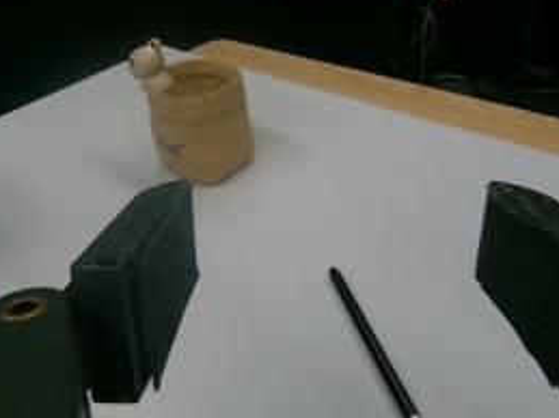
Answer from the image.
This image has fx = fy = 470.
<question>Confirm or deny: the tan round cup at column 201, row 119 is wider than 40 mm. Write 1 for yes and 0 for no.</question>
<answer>1</answer>
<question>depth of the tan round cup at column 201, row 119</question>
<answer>334 mm</answer>
